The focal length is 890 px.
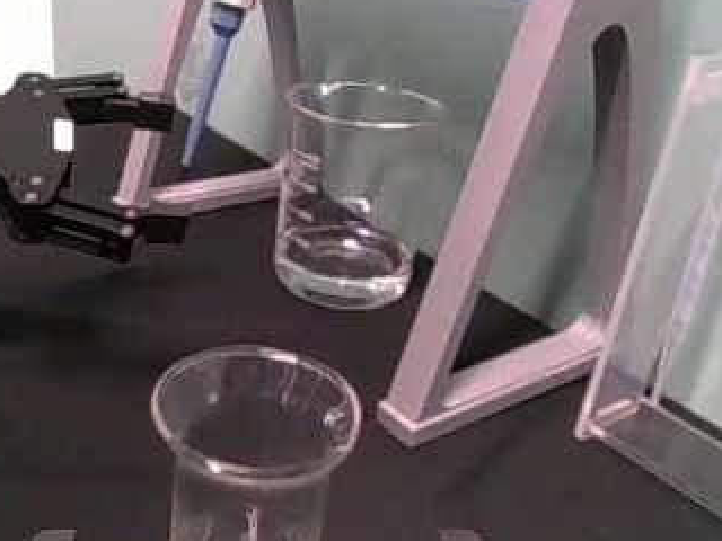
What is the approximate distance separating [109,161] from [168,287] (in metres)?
0.23

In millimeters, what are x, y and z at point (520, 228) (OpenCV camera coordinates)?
(94, -25, 563)

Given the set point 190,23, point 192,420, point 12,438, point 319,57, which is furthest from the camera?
point 319,57

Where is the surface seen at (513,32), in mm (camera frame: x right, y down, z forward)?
(87, -140, 543)

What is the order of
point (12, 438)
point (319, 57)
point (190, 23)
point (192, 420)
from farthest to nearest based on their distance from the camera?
point (319, 57) → point (190, 23) → point (12, 438) → point (192, 420)

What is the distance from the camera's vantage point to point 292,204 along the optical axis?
1.712 feet

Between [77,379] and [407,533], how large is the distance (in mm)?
178

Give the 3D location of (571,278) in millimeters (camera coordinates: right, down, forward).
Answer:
(120, 5, 542)

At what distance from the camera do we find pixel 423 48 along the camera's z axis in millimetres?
601

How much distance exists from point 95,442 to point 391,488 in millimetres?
133

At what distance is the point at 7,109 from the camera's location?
373mm

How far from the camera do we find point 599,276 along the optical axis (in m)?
0.50

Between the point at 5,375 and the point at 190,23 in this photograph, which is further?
the point at 190,23

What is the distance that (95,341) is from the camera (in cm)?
46.2

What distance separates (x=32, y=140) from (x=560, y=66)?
224 mm

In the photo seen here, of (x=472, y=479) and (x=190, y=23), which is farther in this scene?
(x=190, y=23)

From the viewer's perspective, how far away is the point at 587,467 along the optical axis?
433 millimetres

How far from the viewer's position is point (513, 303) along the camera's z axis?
22.77 inches

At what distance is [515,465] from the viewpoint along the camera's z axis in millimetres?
426

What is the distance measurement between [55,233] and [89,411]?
0.310 ft

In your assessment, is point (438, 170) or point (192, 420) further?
point (438, 170)

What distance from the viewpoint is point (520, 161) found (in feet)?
1.28

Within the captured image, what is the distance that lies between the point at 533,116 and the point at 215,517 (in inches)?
9.98
